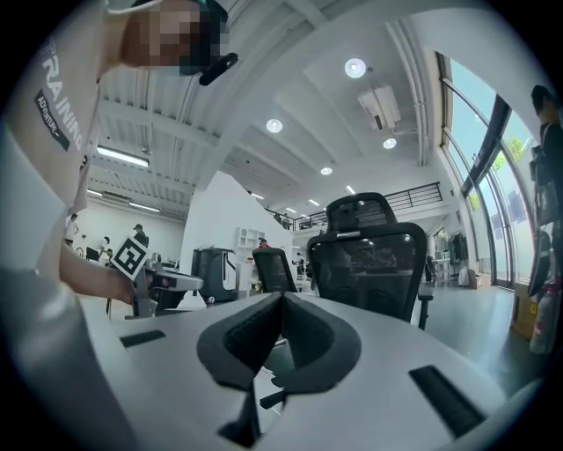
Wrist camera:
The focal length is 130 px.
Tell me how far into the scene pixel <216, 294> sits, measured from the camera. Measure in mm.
2142 millimetres

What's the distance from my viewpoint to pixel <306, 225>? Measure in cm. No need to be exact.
738 centimetres

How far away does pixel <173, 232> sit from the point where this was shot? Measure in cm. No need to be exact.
434 centimetres

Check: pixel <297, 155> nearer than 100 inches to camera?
no

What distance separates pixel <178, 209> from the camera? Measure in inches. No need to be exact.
166 inches

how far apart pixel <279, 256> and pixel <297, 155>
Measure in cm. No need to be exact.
627 centimetres

